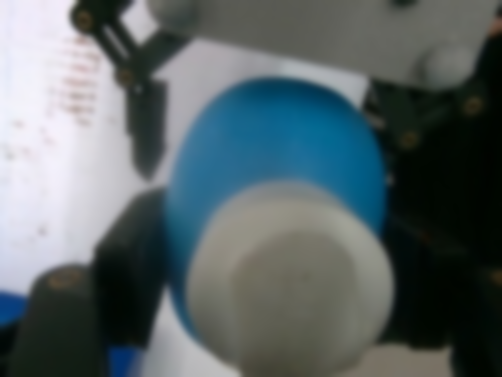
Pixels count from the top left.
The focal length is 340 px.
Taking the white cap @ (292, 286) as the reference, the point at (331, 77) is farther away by 23.9 centimetres.
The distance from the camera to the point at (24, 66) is 27.8 centimetres.
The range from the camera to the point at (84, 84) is 28.3 centimetres.
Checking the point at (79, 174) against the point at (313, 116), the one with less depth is the point at (313, 116).
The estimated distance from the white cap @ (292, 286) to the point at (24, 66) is 32.5 centimetres.
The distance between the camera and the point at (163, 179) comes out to 30.6 centimetres.
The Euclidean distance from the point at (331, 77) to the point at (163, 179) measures 17.0 centimetres.
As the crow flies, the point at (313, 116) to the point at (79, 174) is 28.4 centimetres.
